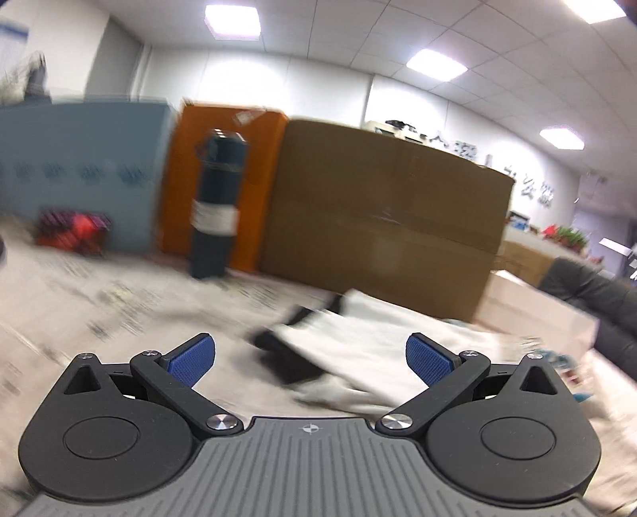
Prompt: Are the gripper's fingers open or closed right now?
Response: Open

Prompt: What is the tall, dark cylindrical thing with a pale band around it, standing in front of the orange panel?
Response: A dark bottle or canister

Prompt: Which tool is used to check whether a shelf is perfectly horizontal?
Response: A spirit level

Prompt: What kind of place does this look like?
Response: It looks like an indoor room with white walls and a tiled ceiling with bright light panels.

Prompt: I need to know which of the patterned table cover at pixel (120, 302) and the spot at pixel (382, 223) is farther from the camera. Answer in a sentence.
Response: I think the spot at pixel (382, 223).

Prompt: Which sits closer to the camera, point (360, 59) or point (146, 128), in this frame? Answer in a sentence.
Response: That's point (146, 128).

